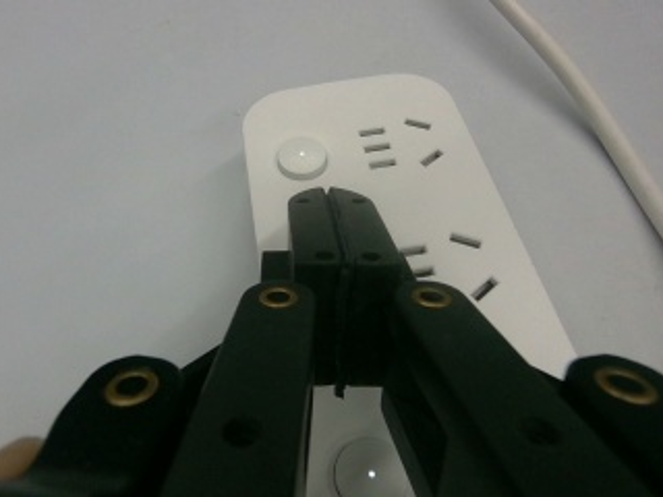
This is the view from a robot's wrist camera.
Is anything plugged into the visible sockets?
No, the visible sockets are empty.
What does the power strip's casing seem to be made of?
White plastic
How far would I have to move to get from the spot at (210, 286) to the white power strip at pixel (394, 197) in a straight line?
Best guess: 6.7 cm.
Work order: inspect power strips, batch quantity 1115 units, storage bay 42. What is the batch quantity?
1115 units
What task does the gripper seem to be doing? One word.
Pressing
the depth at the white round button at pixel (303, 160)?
Depth: 13.4 cm.
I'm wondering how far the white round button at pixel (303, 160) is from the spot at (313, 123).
Approximately 1.7 cm.
